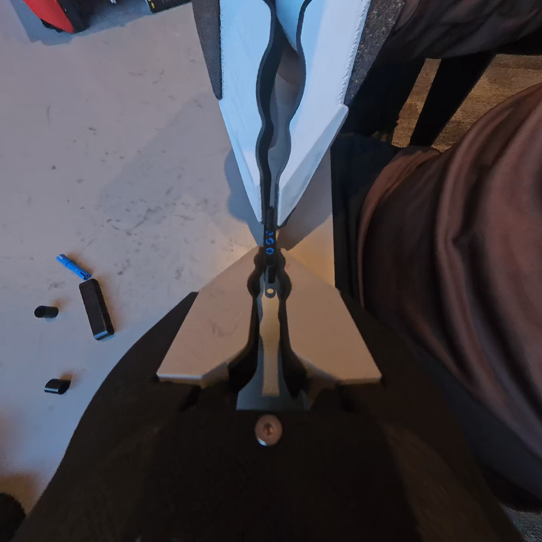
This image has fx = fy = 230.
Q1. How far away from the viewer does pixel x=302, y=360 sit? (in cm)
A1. 6.8 cm.

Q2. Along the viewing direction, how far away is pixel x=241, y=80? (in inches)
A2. 4.2 in.

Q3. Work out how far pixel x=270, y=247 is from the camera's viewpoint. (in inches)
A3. 5.2 in.

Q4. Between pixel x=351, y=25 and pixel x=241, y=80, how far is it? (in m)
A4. 0.050 m.

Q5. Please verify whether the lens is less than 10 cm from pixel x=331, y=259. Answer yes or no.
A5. No.

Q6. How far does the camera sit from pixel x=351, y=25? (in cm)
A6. 9.0 cm.

